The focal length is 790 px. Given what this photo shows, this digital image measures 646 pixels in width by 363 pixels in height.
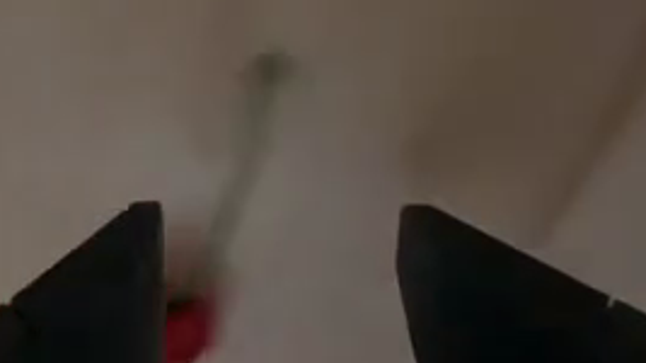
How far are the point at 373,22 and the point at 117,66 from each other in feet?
0.13

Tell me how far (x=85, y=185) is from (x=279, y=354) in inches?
1.75

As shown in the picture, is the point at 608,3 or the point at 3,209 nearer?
the point at 608,3

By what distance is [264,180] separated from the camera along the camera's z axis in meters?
0.12

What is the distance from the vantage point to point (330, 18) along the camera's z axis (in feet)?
0.36

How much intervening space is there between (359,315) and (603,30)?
0.191 feet

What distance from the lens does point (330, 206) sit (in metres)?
0.12

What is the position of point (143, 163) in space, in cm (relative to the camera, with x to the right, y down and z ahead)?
(-2.9, -0.3, 12.2)

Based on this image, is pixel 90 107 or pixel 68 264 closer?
pixel 68 264

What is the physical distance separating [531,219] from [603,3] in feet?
0.11

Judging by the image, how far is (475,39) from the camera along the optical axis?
0.11 m

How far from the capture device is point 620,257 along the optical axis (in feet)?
0.41

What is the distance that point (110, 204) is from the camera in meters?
0.13

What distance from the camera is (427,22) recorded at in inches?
4.33

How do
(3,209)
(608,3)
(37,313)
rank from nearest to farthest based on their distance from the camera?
(37,313) → (608,3) → (3,209)

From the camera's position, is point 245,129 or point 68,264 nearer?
point 68,264

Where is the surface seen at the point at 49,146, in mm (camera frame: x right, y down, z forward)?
(-44, -6, 122)

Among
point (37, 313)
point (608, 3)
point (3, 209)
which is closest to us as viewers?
point (37, 313)

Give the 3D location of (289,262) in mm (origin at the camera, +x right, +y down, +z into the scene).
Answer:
(-6, 13, 130)

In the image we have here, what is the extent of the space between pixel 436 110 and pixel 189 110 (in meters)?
0.04

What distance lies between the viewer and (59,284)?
0.256ft

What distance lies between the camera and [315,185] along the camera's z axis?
123 millimetres

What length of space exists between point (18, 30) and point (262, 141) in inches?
1.62
